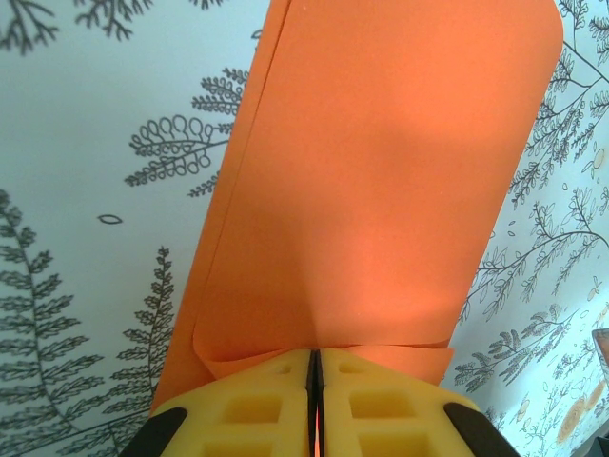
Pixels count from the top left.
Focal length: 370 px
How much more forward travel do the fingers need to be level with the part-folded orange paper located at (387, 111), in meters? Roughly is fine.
0.02 meters from the fingertips.
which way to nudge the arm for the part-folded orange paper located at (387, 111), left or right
Right.
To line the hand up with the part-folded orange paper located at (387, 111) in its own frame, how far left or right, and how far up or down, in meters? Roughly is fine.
The gripper should go 0.02 meters to the right and 0.06 meters up.
